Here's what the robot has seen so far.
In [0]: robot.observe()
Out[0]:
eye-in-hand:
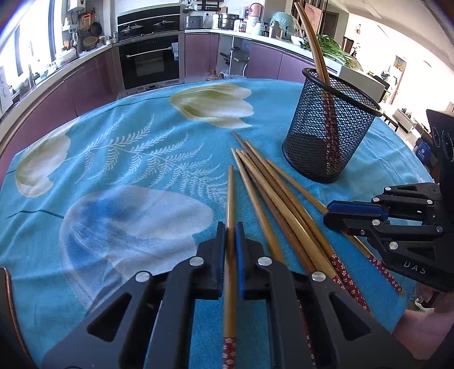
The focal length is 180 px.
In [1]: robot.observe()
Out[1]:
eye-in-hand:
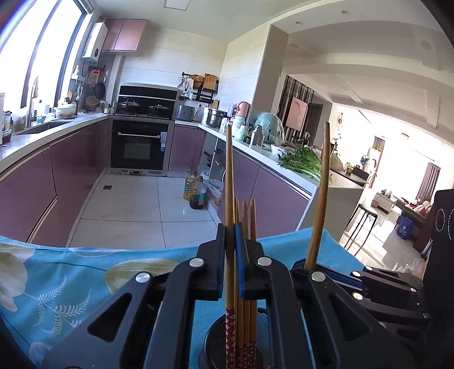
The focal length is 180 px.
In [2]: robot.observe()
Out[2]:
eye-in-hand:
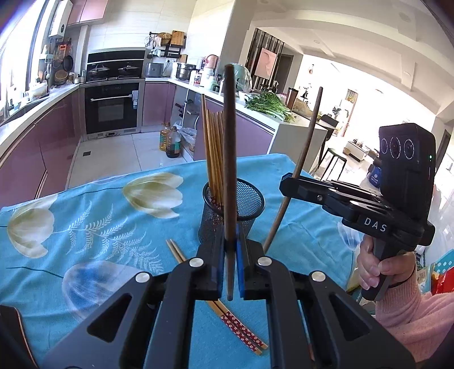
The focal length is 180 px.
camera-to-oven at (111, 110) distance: 1.75 meters
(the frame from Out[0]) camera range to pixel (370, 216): 0.10 meters
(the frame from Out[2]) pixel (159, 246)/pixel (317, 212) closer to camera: Pixel (159, 246)
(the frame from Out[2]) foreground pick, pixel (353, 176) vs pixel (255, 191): Pixel (255, 191)
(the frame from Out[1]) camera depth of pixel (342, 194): 0.77 meters
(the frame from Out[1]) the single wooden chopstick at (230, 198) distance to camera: 0.14 meters
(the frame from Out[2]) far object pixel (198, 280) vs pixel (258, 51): Pixel (258, 51)
